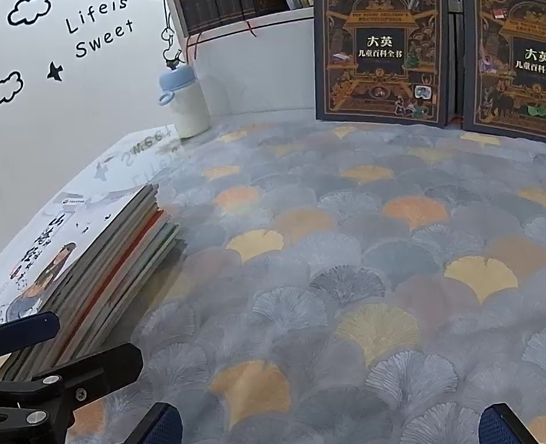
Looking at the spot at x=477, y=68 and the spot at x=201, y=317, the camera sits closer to the spot at x=201, y=317.
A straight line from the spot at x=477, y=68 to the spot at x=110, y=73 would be 181.7 cm long.
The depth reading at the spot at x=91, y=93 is 158.5 cm.
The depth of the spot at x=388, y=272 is 25.7 cm.
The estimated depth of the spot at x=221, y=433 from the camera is 18.7 cm.
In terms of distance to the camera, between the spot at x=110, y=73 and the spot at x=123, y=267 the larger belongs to the spot at x=110, y=73.
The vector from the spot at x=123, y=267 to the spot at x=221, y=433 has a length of 17.7 cm.
